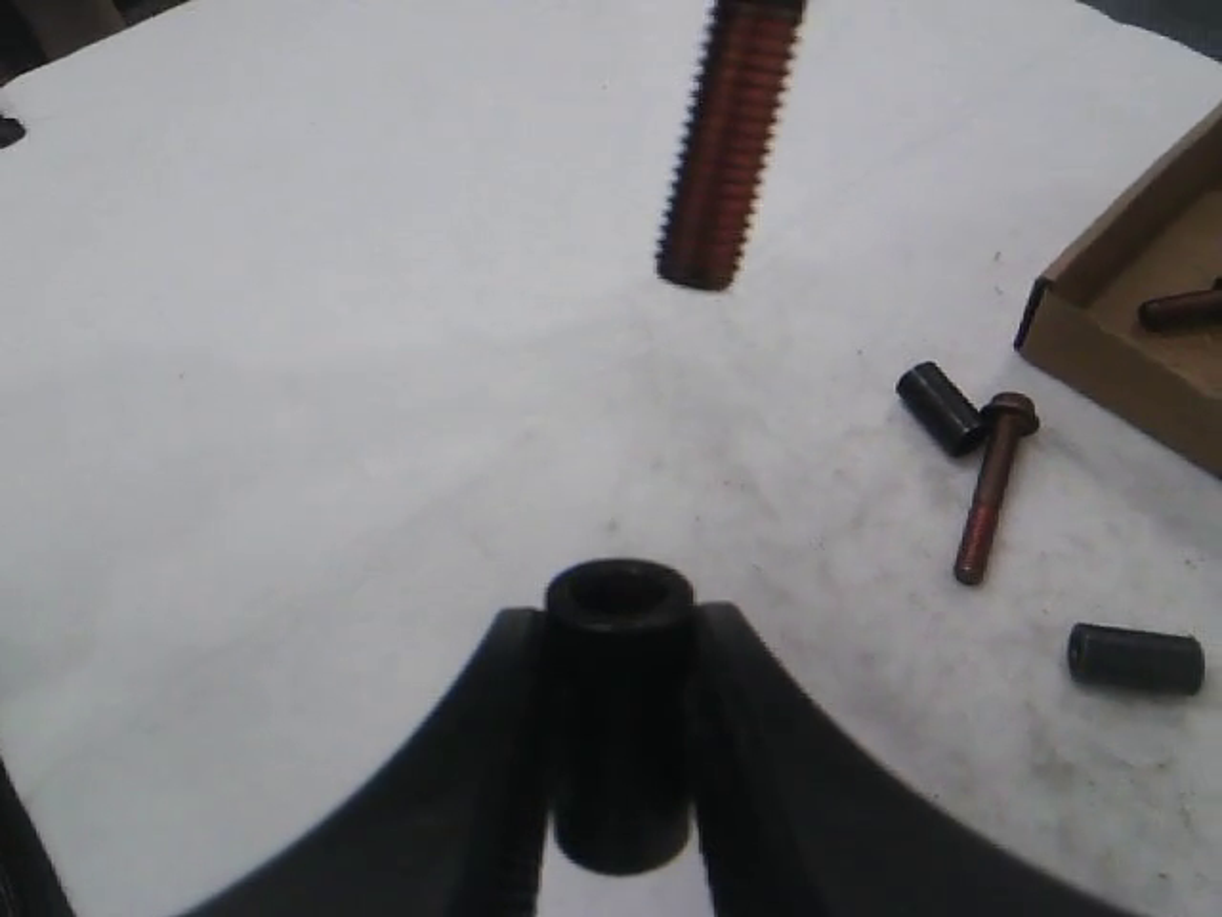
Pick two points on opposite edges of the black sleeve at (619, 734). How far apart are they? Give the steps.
Actual span ≈ 3.7 cm
Opposite edges: (619, 558), (619, 875)
Span in pixels = 875 - 558 = 317 px
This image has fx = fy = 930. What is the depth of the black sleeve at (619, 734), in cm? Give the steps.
Distance = focal length * actual span / span in pixels = 930 * 3.7 / 317 = 10.9 cm
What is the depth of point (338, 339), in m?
0.41
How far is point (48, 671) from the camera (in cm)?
33.4
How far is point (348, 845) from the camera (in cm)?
6.9
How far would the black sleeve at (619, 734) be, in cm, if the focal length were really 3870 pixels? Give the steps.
Distance = focal length * actual span / span in pixels = 3870 * 3.7 / 317 = 45.2 cm
